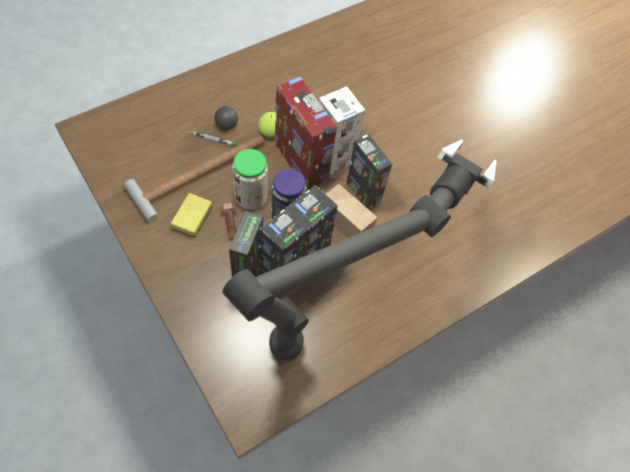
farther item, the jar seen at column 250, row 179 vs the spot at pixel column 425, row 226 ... the jar seen at column 250, row 179
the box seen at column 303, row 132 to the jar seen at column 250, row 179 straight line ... 0.15 m
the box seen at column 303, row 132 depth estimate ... 1.36 m
